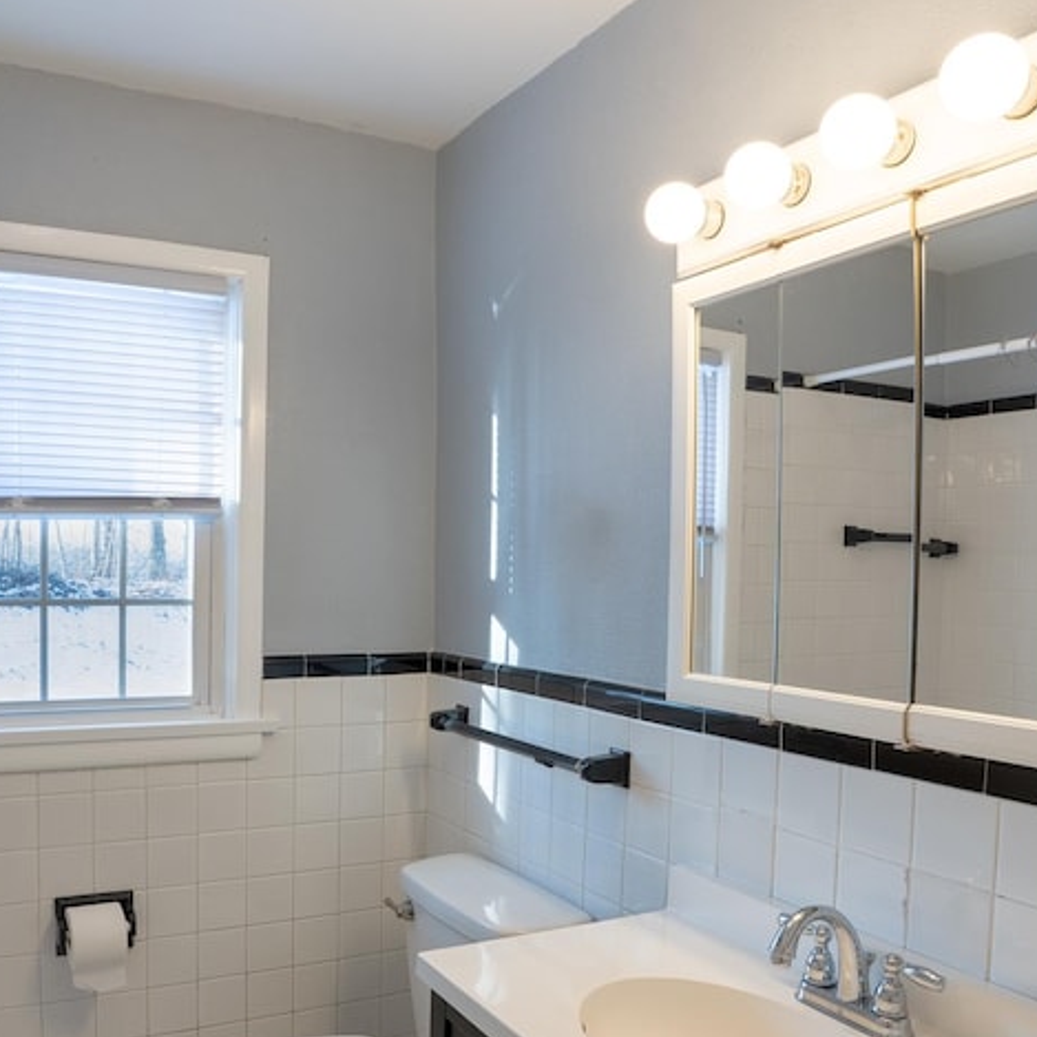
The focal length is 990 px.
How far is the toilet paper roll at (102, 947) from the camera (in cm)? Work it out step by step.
Edge pixels: (98, 903), (98, 993)
Actual span ≈ 19.4 cm
Apparent span = 993 - 903 = 90 px
Depth = focal length * actual span / apparent span = 990 * 19.4 / 90 = 213.4 cm
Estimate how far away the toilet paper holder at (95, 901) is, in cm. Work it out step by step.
Edge pixels: (54, 926), (137, 917)
Actual span ≈ 19.0 cm
Apparent span = sqrt((137 - 54)^2 + (926 - 917)^2) = 83 px
Depth = focal length * actual span / apparent span = 990 * 19.0 / 83 = 226.6 cm
